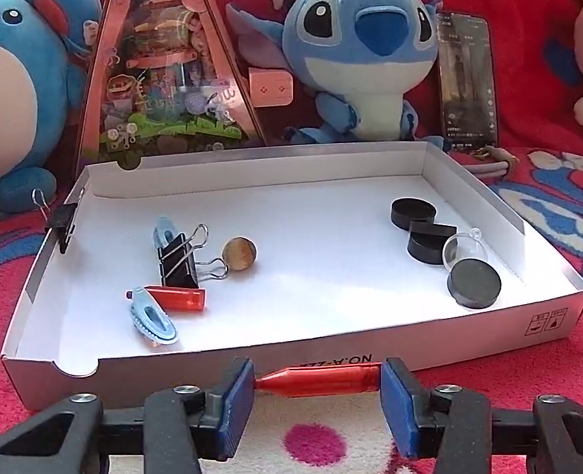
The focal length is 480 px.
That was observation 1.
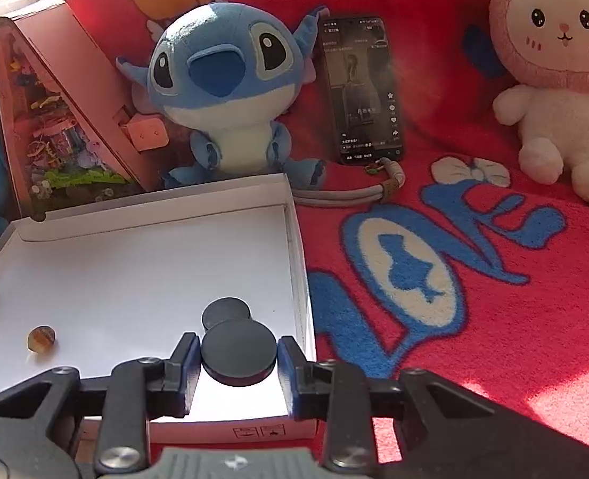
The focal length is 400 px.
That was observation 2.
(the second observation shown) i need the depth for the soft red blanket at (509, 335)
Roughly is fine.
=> approximately 233mm
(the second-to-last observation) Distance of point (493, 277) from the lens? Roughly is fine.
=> approximately 269mm
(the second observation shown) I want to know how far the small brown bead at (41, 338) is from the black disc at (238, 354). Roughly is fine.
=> approximately 195mm
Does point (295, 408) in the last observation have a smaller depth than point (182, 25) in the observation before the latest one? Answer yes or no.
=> yes
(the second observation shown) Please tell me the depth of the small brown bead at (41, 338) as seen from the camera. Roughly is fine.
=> approximately 243mm
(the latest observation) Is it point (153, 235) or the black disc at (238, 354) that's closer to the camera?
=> the black disc at (238, 354)
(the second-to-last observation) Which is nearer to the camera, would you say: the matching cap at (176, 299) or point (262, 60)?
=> the matching cap at (176, 299)
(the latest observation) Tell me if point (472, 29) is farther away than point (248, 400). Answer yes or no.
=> yes
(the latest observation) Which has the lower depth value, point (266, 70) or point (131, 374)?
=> point (131, 374)
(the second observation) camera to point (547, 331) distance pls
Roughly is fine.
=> approximately 229mm
